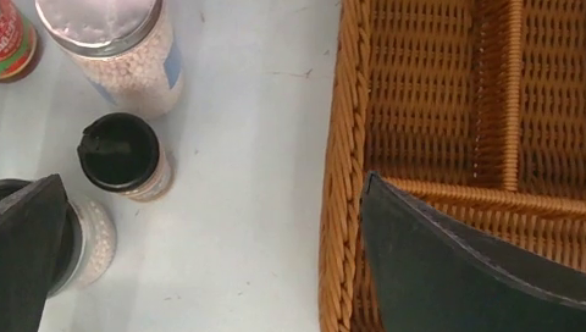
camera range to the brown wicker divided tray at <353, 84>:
321 mm
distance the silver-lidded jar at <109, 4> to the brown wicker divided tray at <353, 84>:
155 mm
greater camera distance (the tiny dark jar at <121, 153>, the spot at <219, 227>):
the spot at <219, 227>
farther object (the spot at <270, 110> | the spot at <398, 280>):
the spot at <270, 110>
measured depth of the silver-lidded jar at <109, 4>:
220 mm
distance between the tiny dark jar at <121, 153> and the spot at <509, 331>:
210 mm
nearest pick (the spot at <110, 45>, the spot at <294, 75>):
the spot at <110, 45>
